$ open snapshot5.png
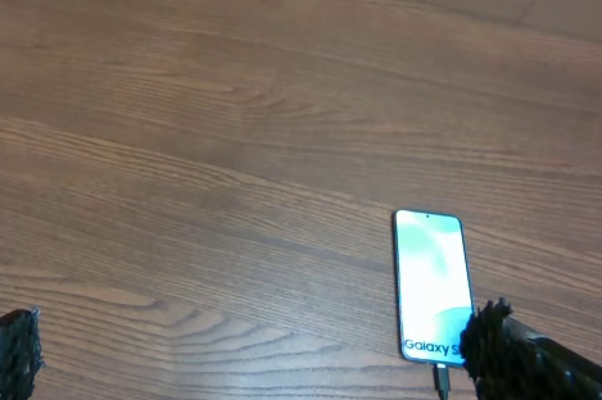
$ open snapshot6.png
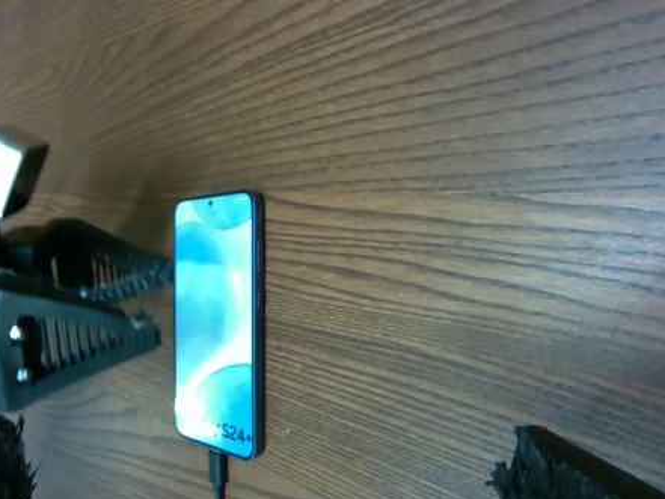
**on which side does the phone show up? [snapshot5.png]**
Right

